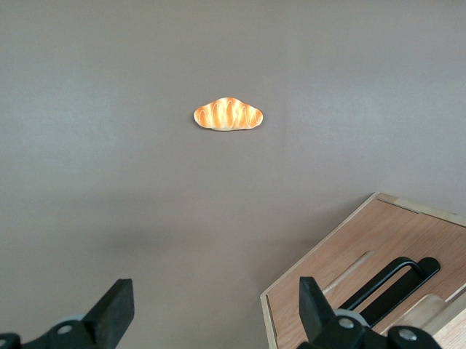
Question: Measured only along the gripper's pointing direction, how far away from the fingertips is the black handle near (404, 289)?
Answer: approximately 17.7 centimetres

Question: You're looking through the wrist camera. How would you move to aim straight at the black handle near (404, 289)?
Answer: right 23.0 centimetres, down 12.1 centimetres

